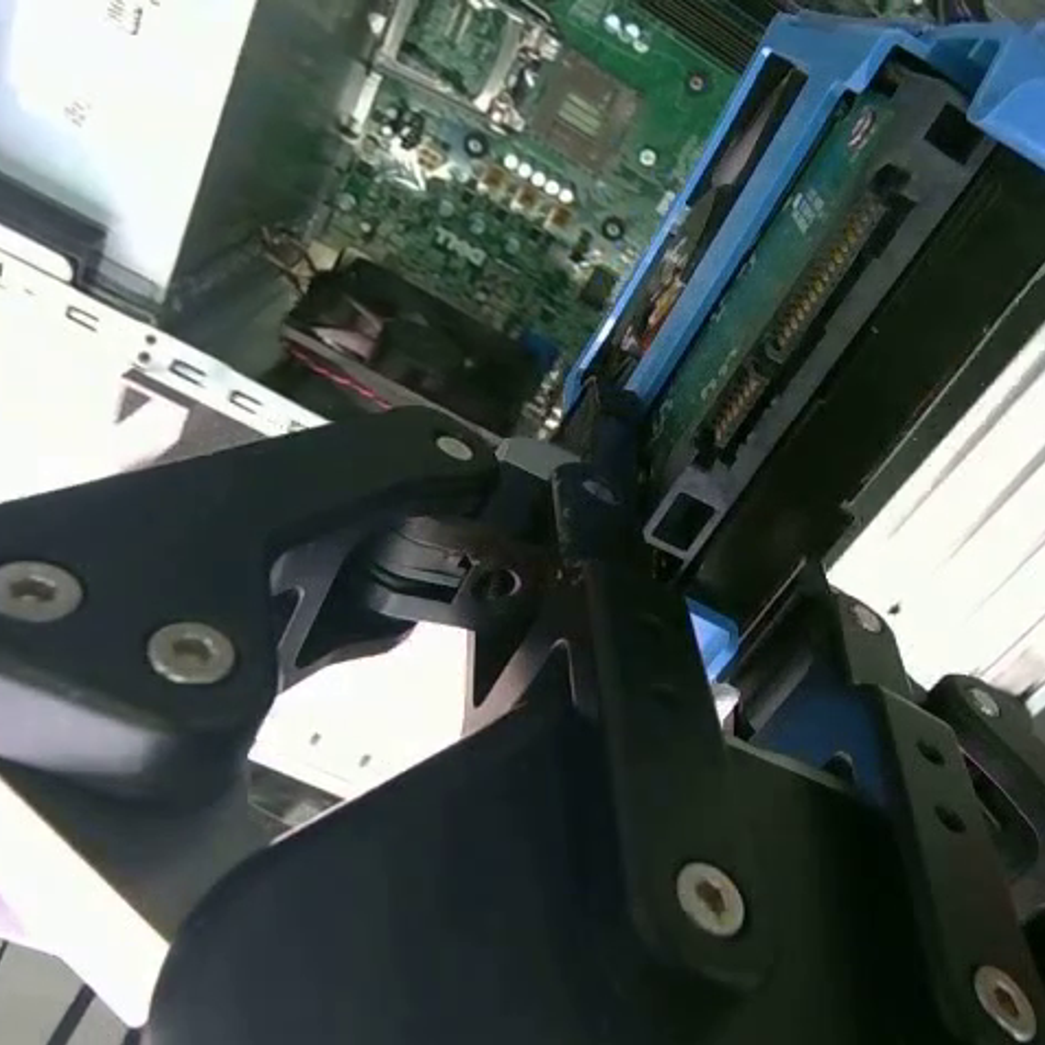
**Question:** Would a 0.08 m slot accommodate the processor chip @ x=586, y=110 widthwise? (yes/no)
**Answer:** Yes

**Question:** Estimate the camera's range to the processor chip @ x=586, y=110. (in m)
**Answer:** 0.394

